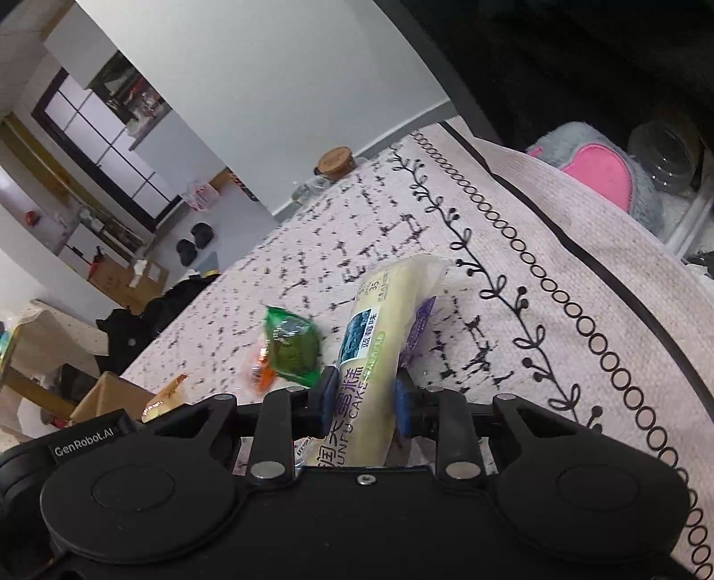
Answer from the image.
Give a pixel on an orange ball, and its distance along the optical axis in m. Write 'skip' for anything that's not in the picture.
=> skip
